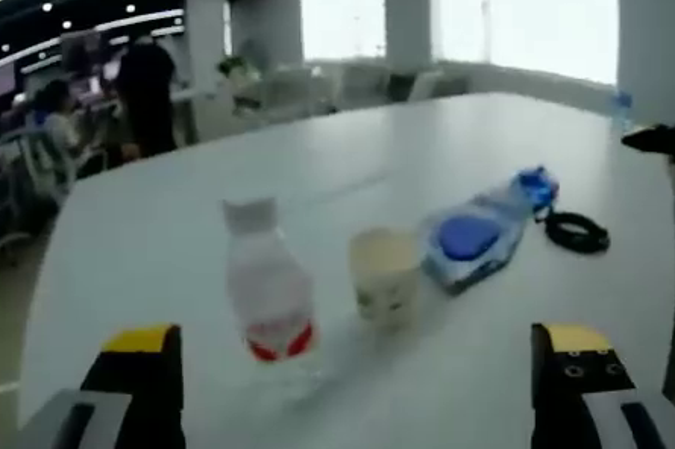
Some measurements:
Which of the cup and the bottle at (269, 287) is the camera farther from?
Answer:
The cup.
What does the cup measure lengthwise?
Answer:
0.095 metres.
Does the cup measure wider than 0.034 metres across? Yes or no?
Answer:
Yes.
